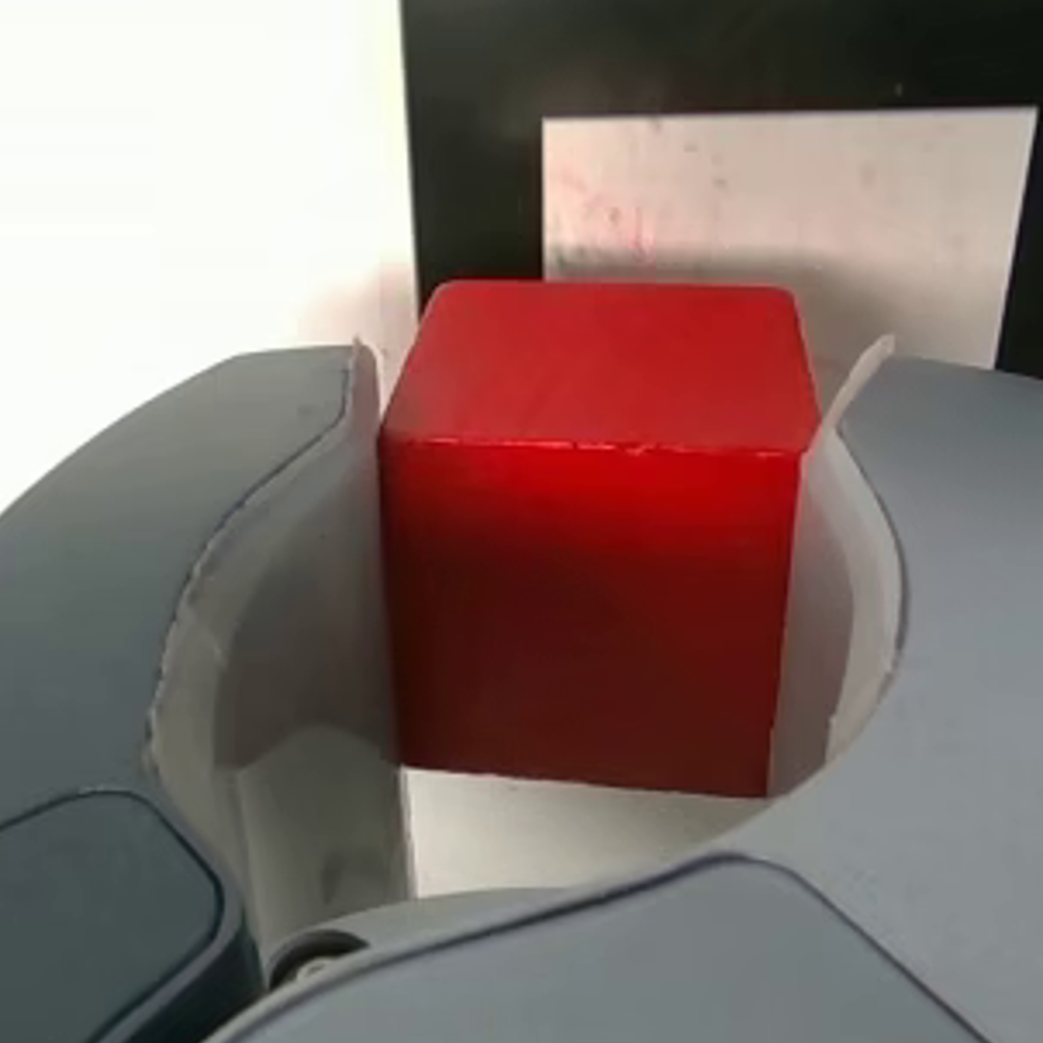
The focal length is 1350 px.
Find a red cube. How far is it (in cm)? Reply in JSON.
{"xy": [592, 440], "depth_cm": 11.5}
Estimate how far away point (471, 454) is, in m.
0.116
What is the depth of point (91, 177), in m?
0.192
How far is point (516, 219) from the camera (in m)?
0.184
